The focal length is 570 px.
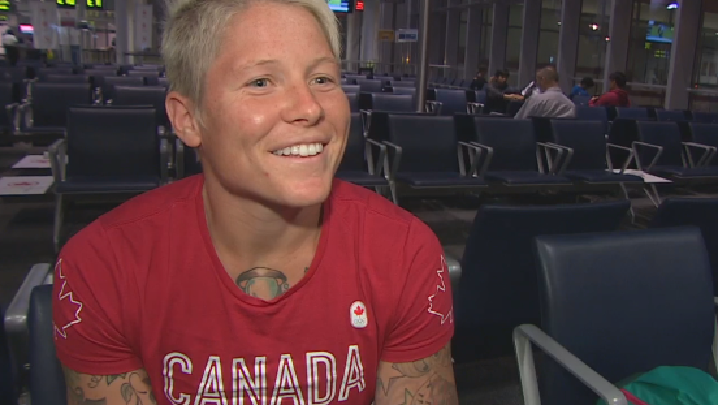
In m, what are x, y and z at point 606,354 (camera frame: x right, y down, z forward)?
(0.65, 0.40, 1.48)

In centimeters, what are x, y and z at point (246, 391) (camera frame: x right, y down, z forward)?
(-18, 30, 95)

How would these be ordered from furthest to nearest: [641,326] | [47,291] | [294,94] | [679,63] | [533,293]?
1. [679,63]
2. [533,293]
3. [641,326]
4. [47,291]
5. [294,94]

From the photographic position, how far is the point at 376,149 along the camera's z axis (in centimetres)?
503

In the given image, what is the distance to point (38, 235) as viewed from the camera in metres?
4.01

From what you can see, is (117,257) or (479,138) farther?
(479,138)

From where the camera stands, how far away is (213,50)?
92 centimetres

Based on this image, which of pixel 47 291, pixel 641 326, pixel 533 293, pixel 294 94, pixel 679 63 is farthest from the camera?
pixel 679 63

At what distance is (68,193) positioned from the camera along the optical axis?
11.6ft

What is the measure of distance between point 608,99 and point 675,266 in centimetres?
644

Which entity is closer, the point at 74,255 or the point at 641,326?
the point at 74,255

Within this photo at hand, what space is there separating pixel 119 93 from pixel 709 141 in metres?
5.81

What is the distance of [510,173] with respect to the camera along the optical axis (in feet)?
14.9

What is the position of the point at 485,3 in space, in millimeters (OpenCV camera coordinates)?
(3252, -5100, 14185)

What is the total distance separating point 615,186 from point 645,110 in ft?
8.82

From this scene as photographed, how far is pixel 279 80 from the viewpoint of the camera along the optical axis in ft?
2.98

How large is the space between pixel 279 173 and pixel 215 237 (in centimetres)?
20

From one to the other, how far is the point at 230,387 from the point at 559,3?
1279 cm

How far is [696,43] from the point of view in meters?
8.69

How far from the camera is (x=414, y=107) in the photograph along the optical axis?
674cm

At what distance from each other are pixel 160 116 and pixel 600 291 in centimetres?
483

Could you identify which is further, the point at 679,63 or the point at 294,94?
the point at 679,63

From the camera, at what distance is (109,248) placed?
0.96m
